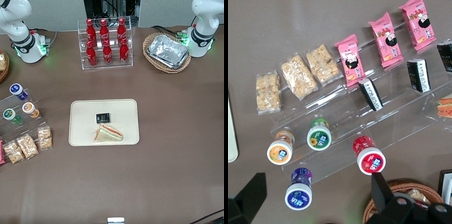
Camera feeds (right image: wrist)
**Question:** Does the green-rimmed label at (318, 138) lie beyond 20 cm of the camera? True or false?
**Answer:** True.

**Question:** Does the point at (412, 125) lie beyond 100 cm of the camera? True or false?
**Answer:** False.

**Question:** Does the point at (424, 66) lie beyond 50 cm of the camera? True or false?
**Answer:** False.

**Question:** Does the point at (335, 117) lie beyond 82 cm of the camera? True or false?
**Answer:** False.

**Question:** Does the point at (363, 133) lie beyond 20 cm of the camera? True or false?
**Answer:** True.

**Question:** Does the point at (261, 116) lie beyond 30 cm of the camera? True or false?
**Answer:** True.

